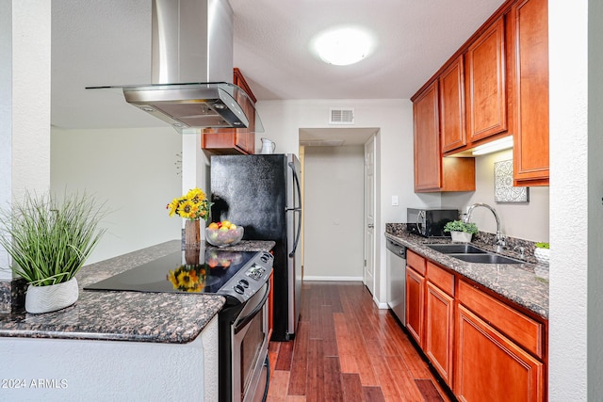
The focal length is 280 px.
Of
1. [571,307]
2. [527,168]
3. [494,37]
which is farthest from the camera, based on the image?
[494,37]

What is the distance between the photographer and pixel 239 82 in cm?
252

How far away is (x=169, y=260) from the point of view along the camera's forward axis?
1564mm

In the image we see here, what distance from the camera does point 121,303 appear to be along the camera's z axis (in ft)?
2.87

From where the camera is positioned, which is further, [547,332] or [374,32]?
[374,32]

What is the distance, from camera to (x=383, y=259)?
3.19 metres

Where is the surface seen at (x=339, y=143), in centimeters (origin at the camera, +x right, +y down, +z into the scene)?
(55, -83, 402)

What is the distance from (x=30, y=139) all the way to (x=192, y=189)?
1.30 meters

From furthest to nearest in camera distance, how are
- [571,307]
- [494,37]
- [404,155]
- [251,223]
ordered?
[404,155]
[251,223]
[494,37]
[571,307]

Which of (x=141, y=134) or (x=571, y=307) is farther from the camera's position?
(x=141, y=134)

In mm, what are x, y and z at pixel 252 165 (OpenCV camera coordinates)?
(-429, -310, 2426)

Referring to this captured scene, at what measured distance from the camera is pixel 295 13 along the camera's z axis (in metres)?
1.71

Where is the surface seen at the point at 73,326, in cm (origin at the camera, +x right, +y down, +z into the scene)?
(-57, 32, 71)

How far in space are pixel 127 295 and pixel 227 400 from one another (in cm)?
49

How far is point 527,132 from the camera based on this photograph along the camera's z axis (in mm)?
1471

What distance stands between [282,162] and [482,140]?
4.90 feet

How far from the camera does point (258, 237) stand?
241 cm

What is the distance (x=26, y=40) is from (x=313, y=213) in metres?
3.66

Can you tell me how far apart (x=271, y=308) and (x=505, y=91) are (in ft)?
7.37

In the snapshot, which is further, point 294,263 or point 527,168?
point 294,263

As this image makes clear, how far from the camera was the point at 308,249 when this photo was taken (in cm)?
430

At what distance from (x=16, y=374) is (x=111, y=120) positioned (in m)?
4.00

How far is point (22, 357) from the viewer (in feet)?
2.37
